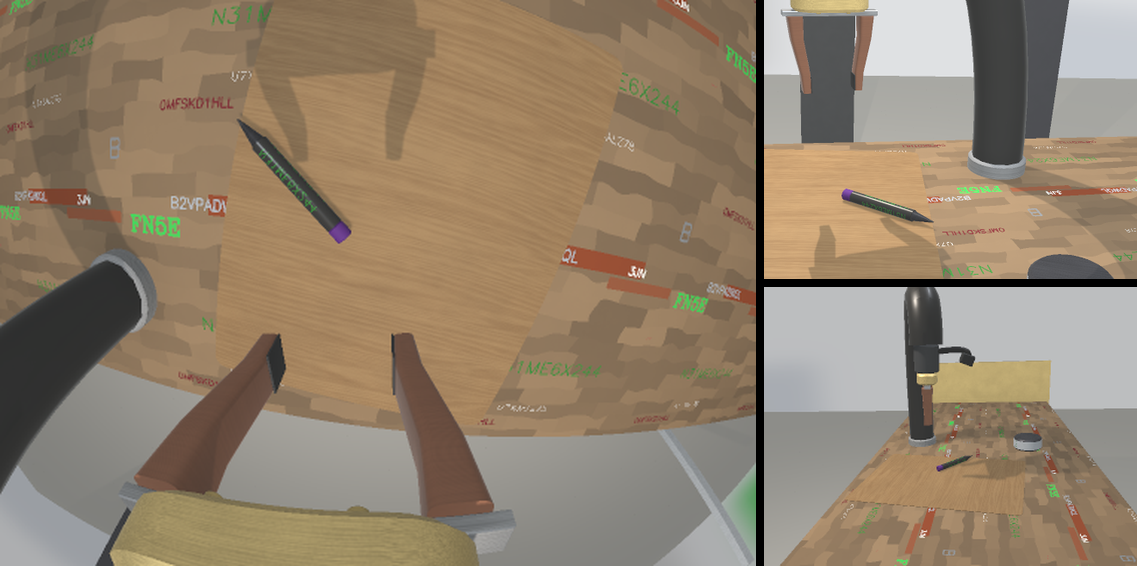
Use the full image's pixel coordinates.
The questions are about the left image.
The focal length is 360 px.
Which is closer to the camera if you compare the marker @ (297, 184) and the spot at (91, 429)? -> the marker @ (297, 184)
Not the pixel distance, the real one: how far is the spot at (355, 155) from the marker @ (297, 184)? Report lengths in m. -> 0.051 metres
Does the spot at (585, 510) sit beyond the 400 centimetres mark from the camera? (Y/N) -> N
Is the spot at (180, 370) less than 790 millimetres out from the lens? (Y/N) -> Y
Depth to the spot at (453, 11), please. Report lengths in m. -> 0.212 metres
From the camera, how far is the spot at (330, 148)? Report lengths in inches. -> 10.3 inches
